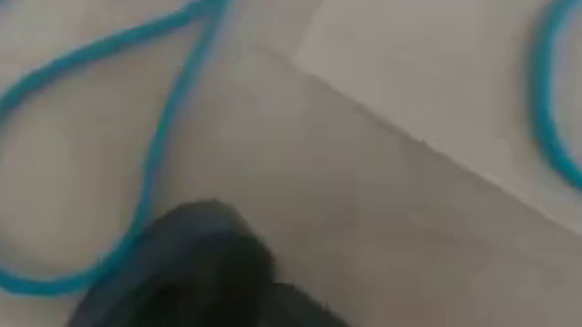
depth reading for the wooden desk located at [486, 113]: 108mm
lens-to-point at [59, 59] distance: 90mm
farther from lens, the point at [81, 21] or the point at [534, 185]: the point at [534, 185]
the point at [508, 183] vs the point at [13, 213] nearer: the point at [13, 213]
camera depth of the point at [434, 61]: 105mm
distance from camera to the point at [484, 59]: 107mm
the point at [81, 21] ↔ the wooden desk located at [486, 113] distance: 63mm
